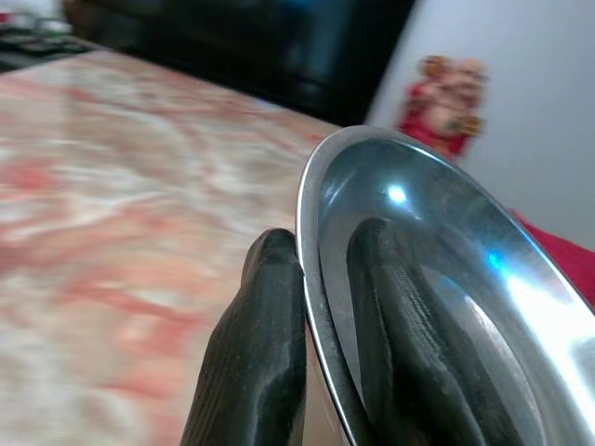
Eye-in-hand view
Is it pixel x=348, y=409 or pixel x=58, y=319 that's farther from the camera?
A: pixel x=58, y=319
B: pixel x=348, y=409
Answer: A
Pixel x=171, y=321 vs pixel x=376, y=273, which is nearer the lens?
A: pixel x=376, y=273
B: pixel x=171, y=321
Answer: A
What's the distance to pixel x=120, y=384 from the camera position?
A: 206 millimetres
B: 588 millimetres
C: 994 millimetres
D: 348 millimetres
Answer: A
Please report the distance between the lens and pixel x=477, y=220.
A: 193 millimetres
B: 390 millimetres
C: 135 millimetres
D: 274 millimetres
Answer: A
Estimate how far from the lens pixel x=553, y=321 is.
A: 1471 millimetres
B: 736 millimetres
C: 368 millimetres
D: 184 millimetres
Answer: D
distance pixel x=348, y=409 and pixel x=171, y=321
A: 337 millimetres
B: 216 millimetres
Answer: B
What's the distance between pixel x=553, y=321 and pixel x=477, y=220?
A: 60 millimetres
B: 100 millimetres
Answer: A
